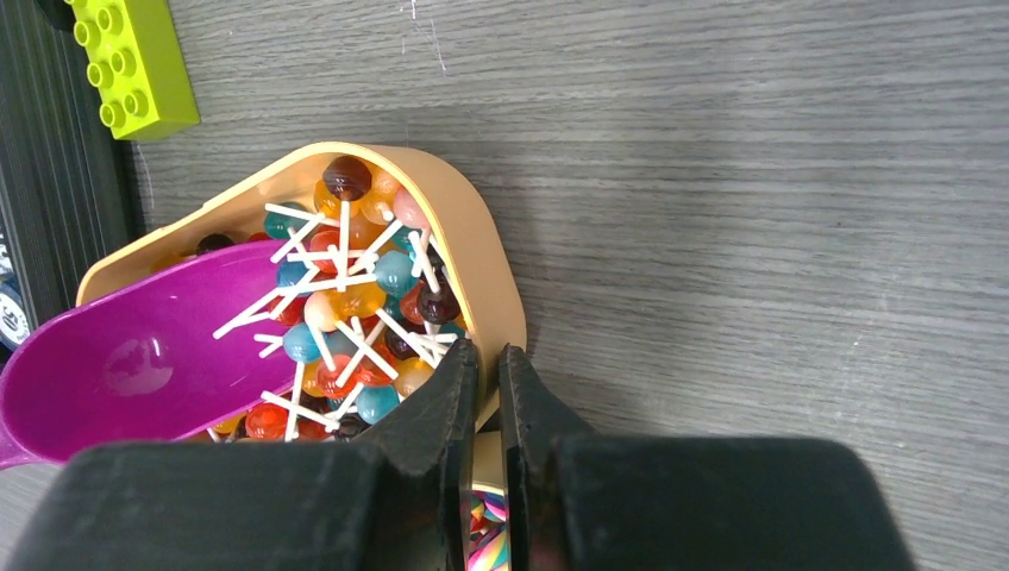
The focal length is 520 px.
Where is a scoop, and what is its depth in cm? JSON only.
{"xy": [120, 374], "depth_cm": 18.6}
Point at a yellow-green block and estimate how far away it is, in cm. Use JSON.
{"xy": [124, 30], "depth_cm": 19.8}
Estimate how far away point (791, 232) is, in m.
0.139
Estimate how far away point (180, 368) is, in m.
0.193
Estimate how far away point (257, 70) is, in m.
0.200
